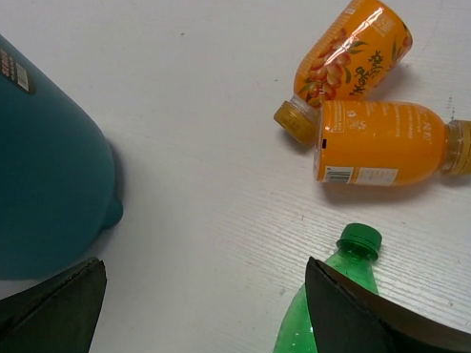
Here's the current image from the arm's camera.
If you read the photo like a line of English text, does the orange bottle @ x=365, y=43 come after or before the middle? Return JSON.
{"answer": "after"}
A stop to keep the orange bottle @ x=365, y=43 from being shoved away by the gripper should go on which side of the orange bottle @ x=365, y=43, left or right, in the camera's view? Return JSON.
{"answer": "right"}
